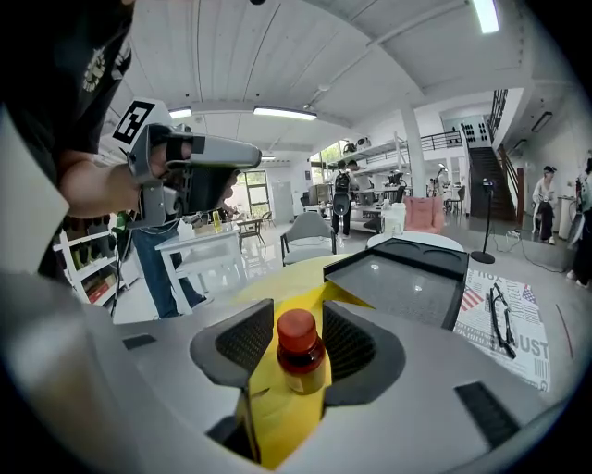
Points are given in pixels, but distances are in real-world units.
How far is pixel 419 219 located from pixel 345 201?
52.83 inches

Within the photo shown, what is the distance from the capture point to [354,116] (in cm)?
267.7

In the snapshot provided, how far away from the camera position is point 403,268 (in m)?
0.226

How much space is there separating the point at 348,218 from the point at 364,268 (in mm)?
2834

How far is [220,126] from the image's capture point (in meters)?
2.504

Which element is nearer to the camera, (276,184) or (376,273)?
(376,273)

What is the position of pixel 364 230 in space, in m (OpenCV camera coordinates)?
(1.565, -0.040, 3.081)

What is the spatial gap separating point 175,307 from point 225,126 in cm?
357.0

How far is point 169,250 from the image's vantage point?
2.379 feet

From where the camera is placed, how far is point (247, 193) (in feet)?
17.556

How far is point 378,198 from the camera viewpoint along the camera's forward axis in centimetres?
392.5

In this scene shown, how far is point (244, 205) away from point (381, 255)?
5772 mm

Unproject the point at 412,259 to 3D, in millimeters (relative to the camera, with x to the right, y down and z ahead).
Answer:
(221, 52, 225)

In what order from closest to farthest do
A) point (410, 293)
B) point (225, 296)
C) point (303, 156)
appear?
point (410, 293) < point (225, 296) < point (303, 156)

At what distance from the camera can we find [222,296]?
4.812ft

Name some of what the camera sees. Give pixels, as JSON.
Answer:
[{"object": "small bottle", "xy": [299, 352]}]

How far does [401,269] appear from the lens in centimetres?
22.4

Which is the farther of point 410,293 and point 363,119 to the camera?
point 363,119
